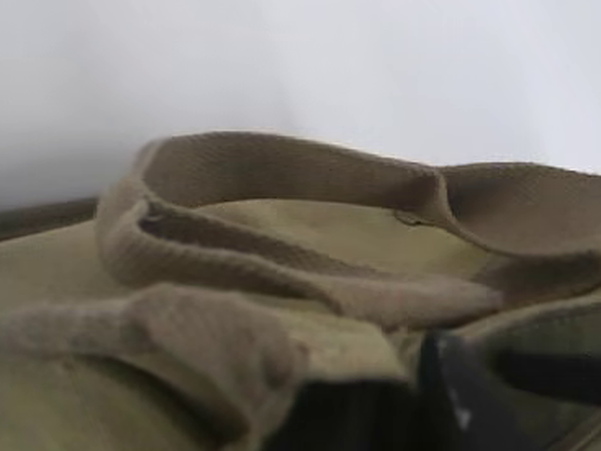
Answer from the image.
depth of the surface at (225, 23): 12.3 inches
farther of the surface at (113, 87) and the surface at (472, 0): The surface at (472, 0)
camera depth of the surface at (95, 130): 10.8 inches
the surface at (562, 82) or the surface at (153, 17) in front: The surface at (153, 17)
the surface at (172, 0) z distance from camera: 11.7 inches
